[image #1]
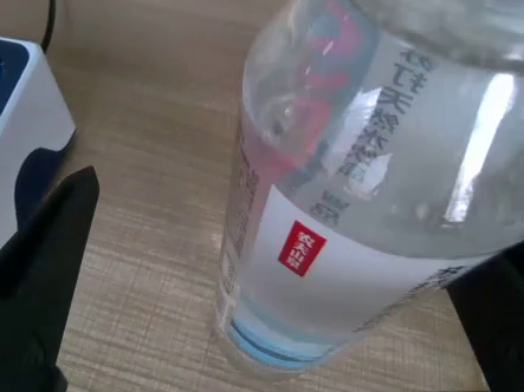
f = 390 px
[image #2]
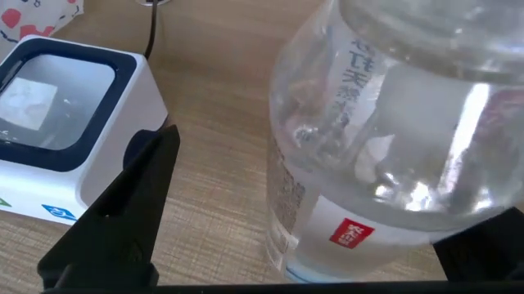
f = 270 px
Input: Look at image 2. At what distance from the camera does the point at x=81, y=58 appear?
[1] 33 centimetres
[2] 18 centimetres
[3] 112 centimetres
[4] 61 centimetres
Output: 2
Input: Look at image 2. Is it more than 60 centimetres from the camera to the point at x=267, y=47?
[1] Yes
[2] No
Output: 2
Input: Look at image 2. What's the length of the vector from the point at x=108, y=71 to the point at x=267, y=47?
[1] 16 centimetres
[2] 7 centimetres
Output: 1
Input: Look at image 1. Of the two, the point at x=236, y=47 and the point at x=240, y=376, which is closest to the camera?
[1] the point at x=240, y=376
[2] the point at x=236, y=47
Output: 1
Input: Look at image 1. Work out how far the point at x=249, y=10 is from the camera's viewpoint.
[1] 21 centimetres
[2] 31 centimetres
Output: 2
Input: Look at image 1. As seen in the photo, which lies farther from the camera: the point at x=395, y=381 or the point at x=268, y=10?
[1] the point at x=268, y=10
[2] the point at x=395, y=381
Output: 1
